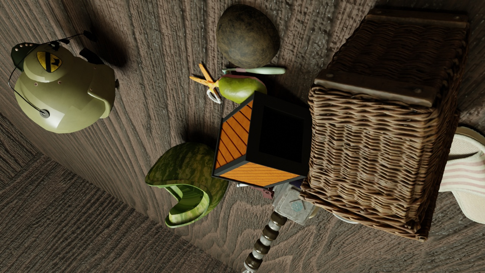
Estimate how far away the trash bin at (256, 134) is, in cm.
73.2
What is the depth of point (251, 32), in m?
0.593
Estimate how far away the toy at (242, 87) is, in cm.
72.5
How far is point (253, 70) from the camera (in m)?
0.689
